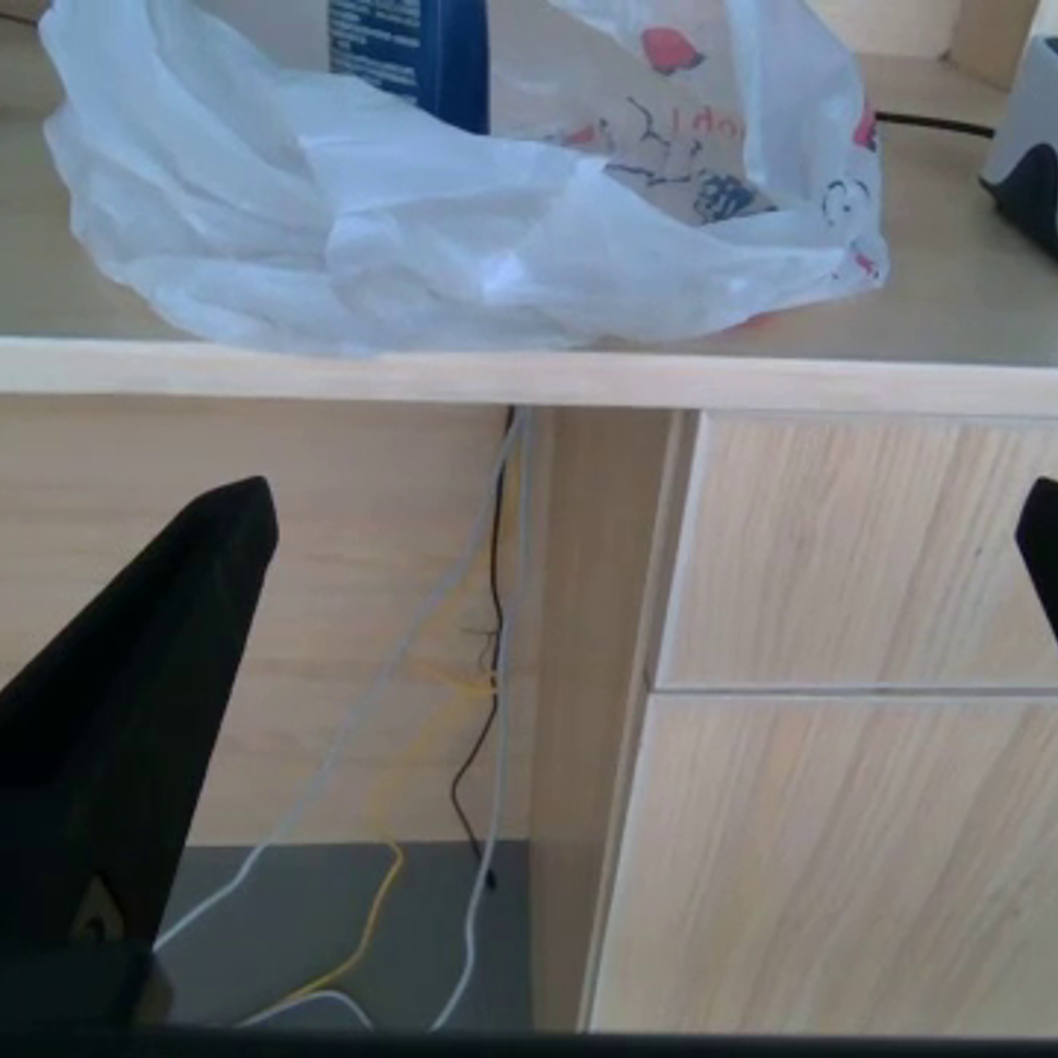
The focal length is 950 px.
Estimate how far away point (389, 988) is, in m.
1.05
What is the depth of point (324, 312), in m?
0.27
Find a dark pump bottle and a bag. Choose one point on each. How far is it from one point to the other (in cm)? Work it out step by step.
Dark pump bottle: pixel (404, 42), depth ≈ 30.4 cm
Bag: pixel (412, 245), depth ≈ 20.5 cm
Gap in the image plane ≈ 10.0 cm
Depth gap = 30.4 − 20.5 = 9.9 cm
Straight-line distance = √(gap in the image plane² + depth gap²) = √(10.0² + 9.9²) = 14.1 cm
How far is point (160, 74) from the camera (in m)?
0.27
